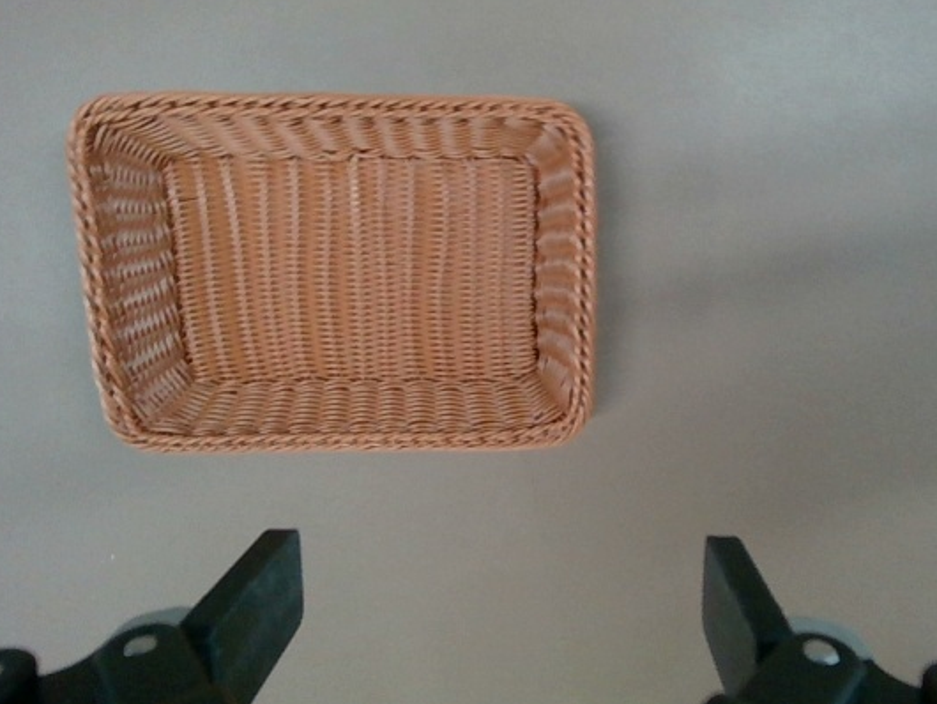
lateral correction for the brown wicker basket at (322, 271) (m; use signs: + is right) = -0.161
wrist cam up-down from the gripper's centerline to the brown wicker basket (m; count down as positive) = -0.063
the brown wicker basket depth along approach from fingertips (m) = 0.365
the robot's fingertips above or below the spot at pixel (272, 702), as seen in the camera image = above
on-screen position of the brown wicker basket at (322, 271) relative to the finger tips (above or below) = above
